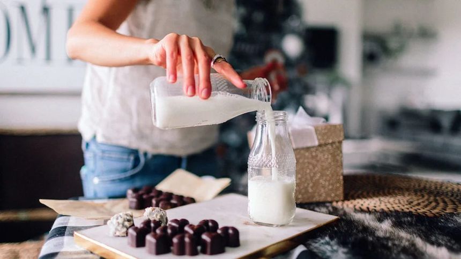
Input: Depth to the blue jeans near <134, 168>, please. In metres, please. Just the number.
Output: 1.31
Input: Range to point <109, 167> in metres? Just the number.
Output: 1.31
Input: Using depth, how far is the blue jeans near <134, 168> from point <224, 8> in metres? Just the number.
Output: 0.44
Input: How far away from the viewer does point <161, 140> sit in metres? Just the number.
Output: 1.36
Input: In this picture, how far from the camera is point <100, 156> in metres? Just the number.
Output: 1.32
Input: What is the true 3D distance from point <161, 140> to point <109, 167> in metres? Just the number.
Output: 0.13
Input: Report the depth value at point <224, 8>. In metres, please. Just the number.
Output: 1.45
